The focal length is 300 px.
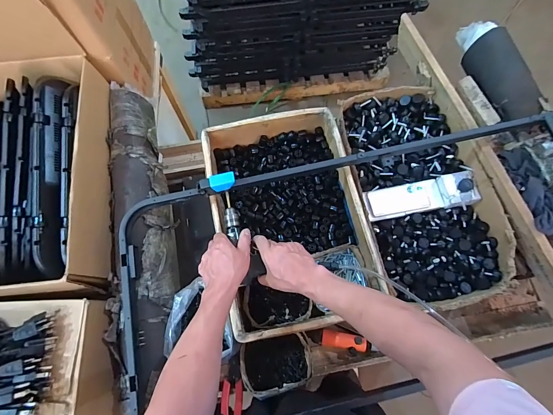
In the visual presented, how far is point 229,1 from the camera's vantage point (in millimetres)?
1221

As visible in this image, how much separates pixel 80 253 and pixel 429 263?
2.651ft

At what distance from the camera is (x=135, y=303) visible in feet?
2.059

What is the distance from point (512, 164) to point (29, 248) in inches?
44.83

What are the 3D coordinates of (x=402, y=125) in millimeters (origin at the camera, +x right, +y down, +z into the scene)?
(374, -243, 894)

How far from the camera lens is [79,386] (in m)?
0.555

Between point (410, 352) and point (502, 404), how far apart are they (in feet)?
0.377

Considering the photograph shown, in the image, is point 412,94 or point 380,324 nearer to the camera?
point 380,324

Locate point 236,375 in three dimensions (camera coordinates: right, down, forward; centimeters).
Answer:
(-10.2, 43.0, 77.0)

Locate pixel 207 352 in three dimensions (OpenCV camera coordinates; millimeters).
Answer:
(-107, 226, 470)

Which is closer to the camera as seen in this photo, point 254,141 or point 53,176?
point 53,176

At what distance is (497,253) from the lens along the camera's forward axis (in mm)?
759

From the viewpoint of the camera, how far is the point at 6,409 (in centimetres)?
50.2

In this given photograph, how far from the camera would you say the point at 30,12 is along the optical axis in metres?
0.803

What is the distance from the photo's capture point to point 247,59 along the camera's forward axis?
171.0 centimetres

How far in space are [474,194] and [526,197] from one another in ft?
0.353

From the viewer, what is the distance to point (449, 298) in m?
0.726

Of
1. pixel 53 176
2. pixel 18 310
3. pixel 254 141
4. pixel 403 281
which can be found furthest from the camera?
pixel 254 141

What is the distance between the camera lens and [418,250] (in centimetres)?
79.3

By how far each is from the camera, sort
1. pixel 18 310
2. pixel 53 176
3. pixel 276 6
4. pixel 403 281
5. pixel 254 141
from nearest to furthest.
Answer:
pixel 18 310 < pixel 53 176 < pixel 403 281 < pixel 254 141 < pixel 276 6

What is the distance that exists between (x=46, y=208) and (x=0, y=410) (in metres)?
0.361

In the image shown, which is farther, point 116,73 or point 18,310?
point 116,73

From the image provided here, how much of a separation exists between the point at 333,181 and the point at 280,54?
1.117 metres
